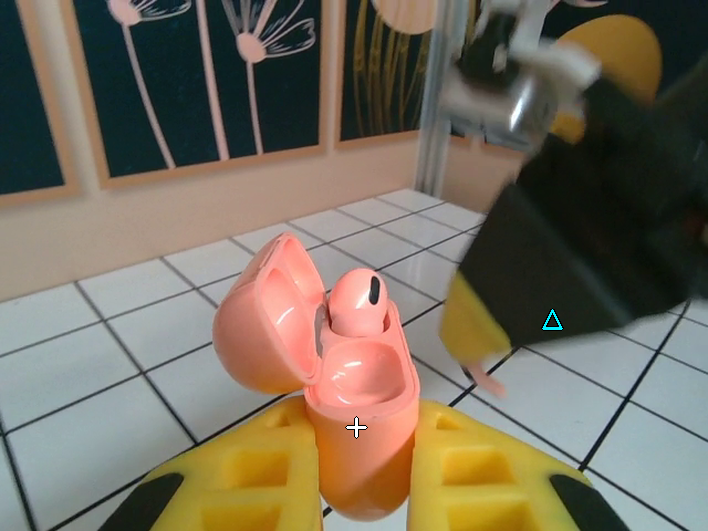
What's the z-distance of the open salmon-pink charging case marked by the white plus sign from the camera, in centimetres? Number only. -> 7.2
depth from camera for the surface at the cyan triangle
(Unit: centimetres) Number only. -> 13.7
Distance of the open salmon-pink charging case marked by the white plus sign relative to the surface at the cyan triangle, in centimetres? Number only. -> 9.0
